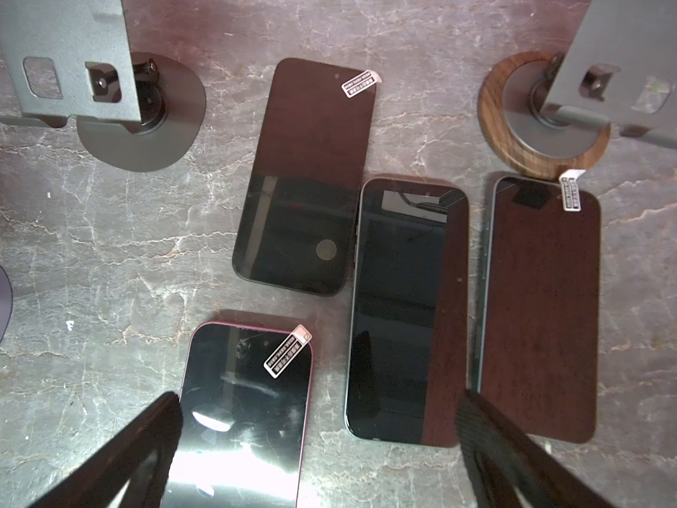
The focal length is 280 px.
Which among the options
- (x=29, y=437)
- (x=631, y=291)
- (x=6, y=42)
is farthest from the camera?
(x=631, y=291)

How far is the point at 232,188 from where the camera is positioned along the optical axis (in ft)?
0.604

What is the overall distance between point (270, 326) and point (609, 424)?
0.216 meters

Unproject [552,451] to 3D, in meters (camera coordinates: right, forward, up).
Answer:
(0.127, 0.185, -0.111)

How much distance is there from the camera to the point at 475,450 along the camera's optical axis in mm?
90

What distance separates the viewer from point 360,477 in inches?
6.59

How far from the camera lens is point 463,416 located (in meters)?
0.096

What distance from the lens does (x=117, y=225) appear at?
0.561ft

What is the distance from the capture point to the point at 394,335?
17.4cm

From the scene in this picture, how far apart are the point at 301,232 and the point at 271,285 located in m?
0.036

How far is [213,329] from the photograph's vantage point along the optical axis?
159 millimetres

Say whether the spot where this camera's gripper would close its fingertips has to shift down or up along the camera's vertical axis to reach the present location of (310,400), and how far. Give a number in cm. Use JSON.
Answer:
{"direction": "down", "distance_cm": 3.3}

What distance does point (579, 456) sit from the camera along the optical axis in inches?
7.35

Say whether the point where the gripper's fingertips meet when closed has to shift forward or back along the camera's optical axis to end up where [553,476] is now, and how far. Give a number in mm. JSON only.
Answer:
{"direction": "back", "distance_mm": 29}

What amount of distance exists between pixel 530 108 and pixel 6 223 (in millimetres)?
353

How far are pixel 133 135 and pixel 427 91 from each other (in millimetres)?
210

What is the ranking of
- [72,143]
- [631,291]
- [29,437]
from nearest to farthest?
[29,437]
[72,143]
[631,291]

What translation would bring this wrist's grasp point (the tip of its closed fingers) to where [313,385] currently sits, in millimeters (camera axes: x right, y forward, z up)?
(-7, 77, -25)

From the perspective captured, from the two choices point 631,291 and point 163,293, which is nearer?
point 163,293

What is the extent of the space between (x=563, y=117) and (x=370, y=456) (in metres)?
0.205

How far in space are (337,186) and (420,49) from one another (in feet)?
0.413

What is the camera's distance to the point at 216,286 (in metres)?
0.173

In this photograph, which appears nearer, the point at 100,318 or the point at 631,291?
the point at 100,318

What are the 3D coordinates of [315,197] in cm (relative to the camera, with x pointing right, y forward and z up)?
(-1.5, 18.2, 3.4)

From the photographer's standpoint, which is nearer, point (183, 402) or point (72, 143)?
point (183, 402)

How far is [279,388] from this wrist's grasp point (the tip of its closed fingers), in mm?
72

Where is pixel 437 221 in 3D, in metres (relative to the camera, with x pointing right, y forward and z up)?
(0.062, 0.188, 0.020)
